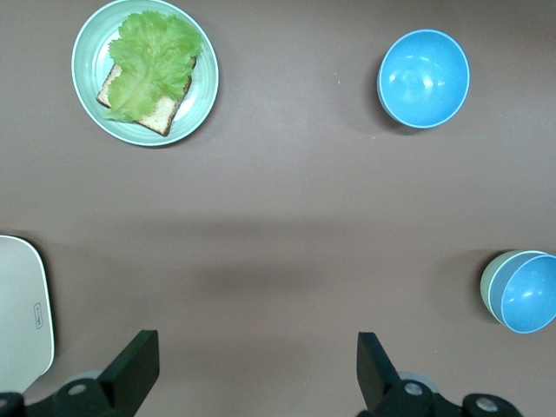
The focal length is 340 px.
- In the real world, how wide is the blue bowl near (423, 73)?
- 13.1cm, roughly.
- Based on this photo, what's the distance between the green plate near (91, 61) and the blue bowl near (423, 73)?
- About 48.4cm.
